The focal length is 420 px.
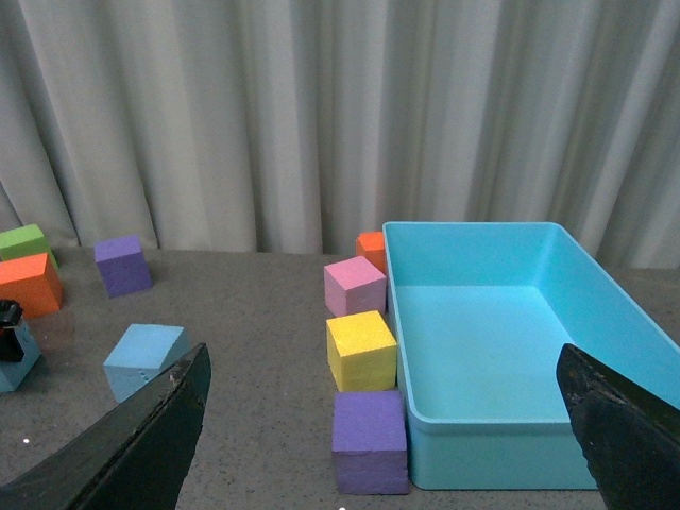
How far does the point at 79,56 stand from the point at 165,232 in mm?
281

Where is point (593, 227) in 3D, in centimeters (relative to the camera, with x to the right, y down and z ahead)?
(40.3, -5.2, 67.0)

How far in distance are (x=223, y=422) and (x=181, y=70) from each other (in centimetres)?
44.7

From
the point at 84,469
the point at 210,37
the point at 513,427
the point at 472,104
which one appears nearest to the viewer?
the point at 84,469

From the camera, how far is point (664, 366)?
363 millimetres

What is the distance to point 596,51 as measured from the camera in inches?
22.08

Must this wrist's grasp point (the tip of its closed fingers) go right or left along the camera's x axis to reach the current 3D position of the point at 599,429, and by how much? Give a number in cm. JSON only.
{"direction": "right", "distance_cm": 4.5}

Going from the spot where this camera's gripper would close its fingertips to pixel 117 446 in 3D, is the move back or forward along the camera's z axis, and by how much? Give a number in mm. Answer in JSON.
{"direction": "back", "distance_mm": 34}

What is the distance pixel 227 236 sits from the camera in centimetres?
69.8

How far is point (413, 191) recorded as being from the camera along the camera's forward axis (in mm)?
710

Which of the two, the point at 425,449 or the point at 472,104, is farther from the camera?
the point at 472,104

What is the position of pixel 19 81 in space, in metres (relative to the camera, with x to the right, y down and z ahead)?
(-0.456, -0.255, 0.596)

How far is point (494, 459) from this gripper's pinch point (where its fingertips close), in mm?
280

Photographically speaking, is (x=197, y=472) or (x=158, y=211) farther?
(x=158, y=211)

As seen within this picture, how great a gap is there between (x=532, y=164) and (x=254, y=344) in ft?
1.604

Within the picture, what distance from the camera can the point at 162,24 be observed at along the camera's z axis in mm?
537

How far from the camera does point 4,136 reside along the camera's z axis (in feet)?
2.008

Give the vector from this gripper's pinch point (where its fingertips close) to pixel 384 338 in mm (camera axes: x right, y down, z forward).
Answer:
(35, 55, 322)

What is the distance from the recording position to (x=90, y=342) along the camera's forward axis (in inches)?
20.34

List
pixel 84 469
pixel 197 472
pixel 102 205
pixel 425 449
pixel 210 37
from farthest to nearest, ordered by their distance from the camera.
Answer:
pixel 102 205 > pixel 210 37 > pixel 197 472 > pixel 425 449 > pixel 84 469

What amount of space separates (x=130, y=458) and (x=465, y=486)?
1.136 feet

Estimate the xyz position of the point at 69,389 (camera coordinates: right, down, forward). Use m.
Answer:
(-0.292, 0.139, 0.452)

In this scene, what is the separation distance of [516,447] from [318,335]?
0.268 meters

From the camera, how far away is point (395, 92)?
0.603m

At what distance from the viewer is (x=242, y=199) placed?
2.202 ft

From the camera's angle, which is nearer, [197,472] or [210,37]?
[197,472]

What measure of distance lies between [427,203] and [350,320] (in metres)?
0.332
